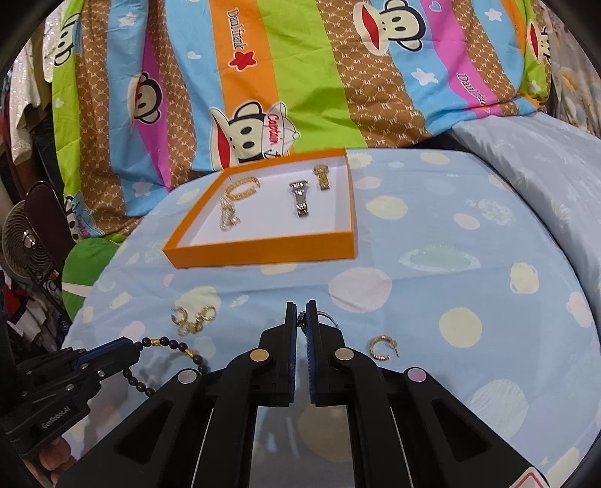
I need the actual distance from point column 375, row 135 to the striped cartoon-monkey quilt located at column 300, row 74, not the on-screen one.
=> 225 mm
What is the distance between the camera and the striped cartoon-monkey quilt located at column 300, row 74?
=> 419 mm
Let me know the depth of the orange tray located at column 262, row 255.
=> 214 mm
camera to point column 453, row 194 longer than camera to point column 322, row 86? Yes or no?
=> No
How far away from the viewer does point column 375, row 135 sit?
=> 431 mm
